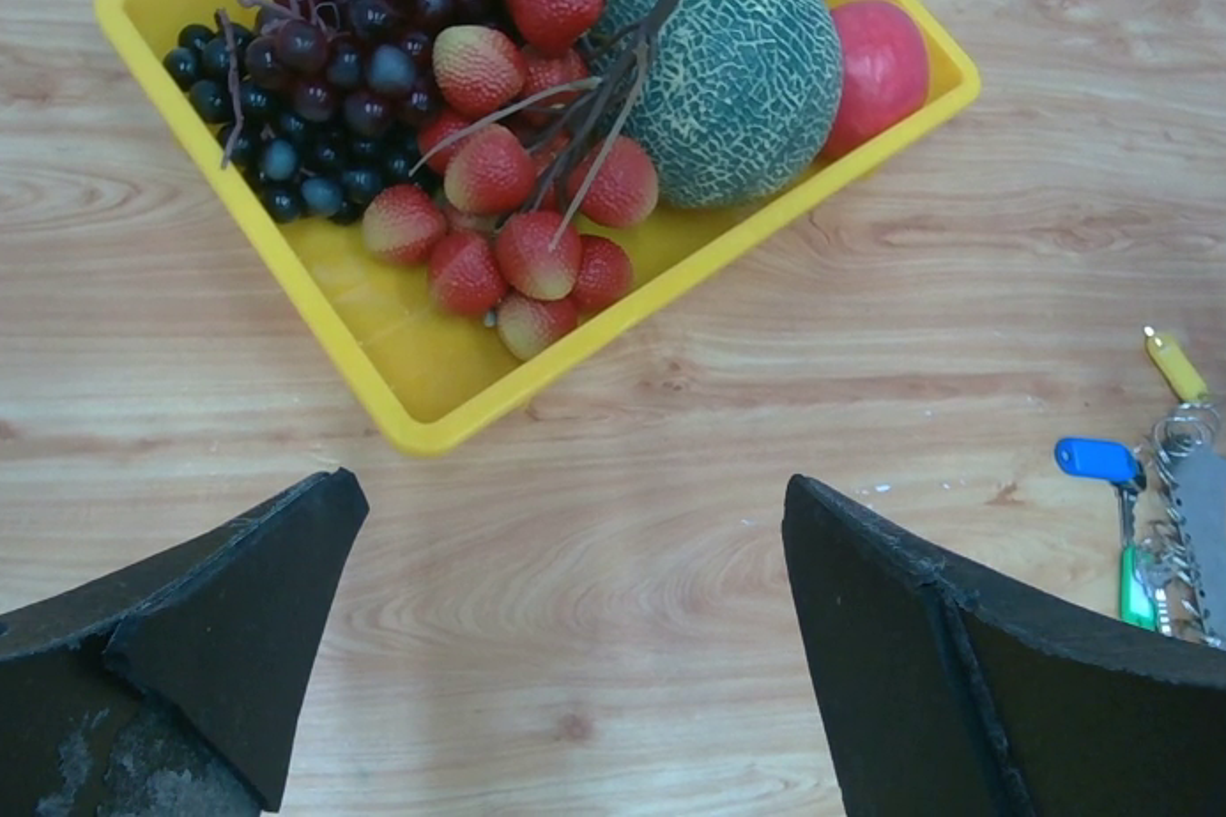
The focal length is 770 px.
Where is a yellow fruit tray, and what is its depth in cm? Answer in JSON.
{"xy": [432, 374], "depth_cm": 35.9}
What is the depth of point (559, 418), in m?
0.369
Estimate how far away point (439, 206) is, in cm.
35.9
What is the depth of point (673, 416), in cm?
38.2
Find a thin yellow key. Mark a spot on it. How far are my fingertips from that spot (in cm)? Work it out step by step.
Where the fingertips would meet: at (562, 489), depth ~ 14.9 cm
Thin yellow key: at (1163, 347), depth ~ 46.1 cm
Ahead = object depth - fingertip depth = 46.1 - 14.9 = 31.2 cm
Right of the fingertips ~ 36.4 cm
Down from the fingertips ~ -5.0 cm
Distance = sqrt(ahead**2 + right**2 + down**2) = sqrt(31.2**2 + 36.4**2 + (-5.0)**2) = 48.2 cm
